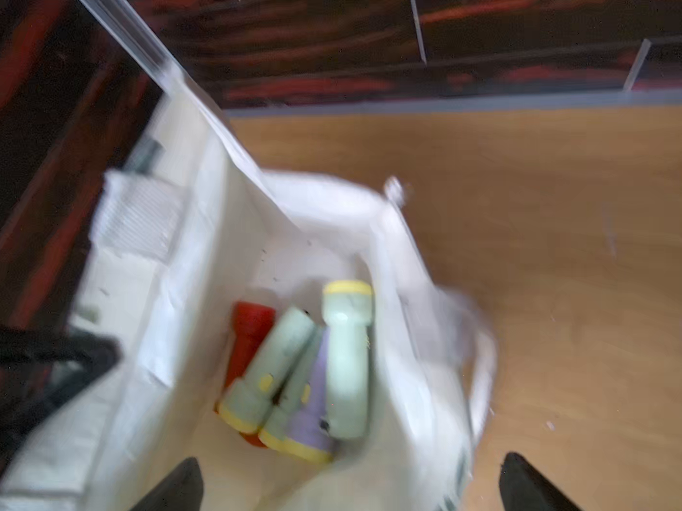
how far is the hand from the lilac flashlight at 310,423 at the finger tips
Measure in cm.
20.2 cm
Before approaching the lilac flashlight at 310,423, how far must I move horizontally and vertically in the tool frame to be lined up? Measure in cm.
left: 3.1 cm, down: 13.7 cm
